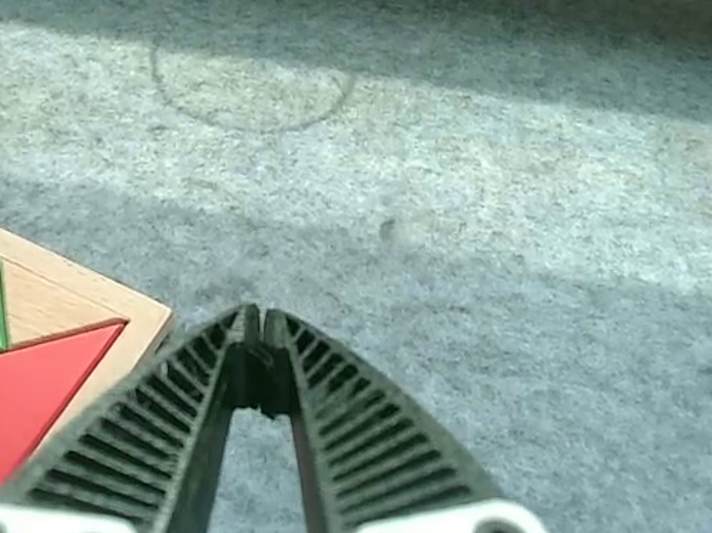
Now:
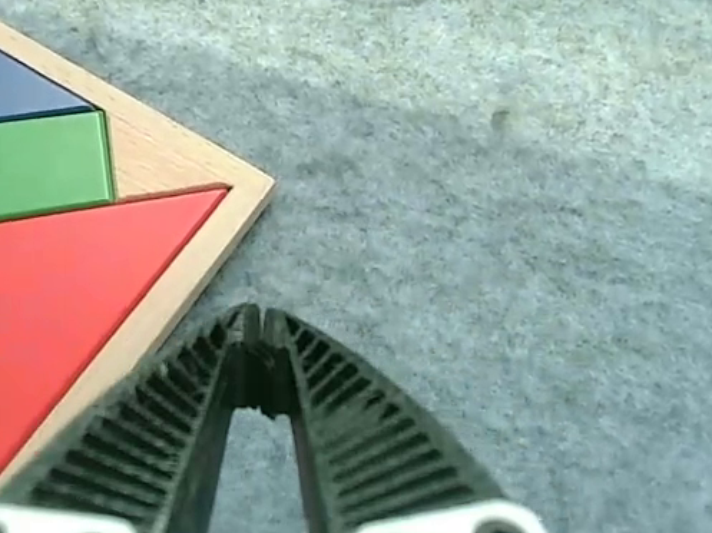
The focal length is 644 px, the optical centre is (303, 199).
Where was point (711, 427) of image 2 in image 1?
[610, 511]
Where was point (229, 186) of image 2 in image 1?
[126, 321]
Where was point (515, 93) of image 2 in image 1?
[399, 203]
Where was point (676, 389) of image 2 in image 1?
[573, 475]
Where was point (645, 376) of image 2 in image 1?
[543, 466]
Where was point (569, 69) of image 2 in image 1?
[447, 176]
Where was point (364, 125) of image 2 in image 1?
[259, 246]
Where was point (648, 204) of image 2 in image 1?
[530, 295]
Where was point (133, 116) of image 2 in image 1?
[29, 259]
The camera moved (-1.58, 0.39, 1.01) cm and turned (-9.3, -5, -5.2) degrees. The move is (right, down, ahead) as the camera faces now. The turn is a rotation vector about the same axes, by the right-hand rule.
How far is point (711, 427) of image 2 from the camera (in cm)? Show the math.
Match in image 1: (610, 511)
Lens distortion: small
Without the rotation = (610, 511) rotated by (9.3, 5, 5.2) degrees = (634, 428)
Disparity in x = 634 - 711 = -77 px
Pixels from centre = 634 - 303 = 331 px
Depth = (focal length * move right - pixels from centre * move ahead) / disparity = (644 * (-1.58) - 331 * 1.01) / (-77) = (-1017.52 - 334.31) / (-77) = -1351.83 / (-77) = 17.6 cm
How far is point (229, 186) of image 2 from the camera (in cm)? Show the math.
Match in image 1: (126, 321)
Lens distortion: small
Without the rotation = (126, 321) rotated by (9.3, 5, 5.2) degrees = (182, 200)
Disparity in x = 182 - 229 = -47 px
Pixels from centre = 182 - 303 = -121 px
Depth = (focal length * move right - pixels from centre * move ahead) / disparity = (644 * (-1.58) - (-121) * 1.01) / (-47) = (-1017.52 - (-122.21)) / (-47) = -895.31 / (-47) = 19.0 cm
